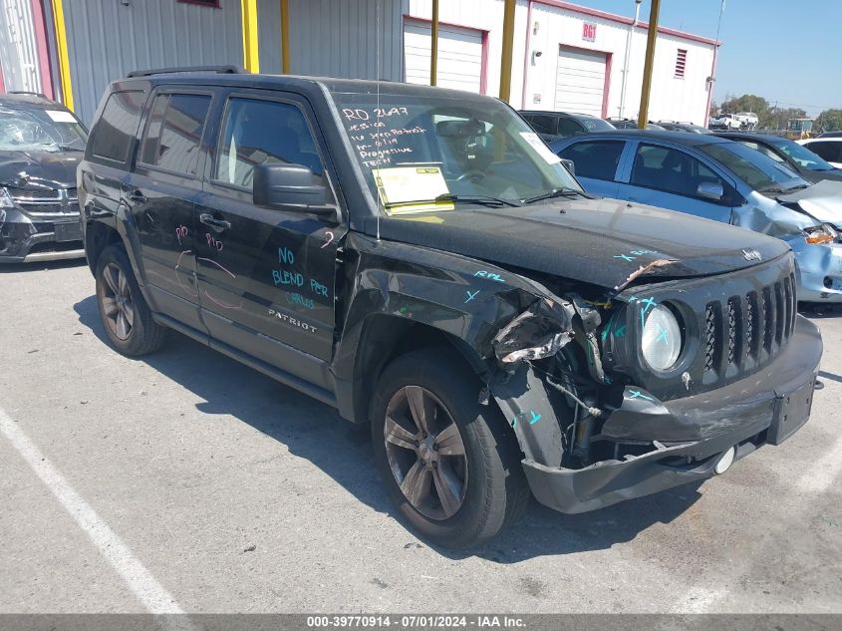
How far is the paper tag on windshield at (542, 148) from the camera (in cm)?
439.1
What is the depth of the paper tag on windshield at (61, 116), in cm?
927.3
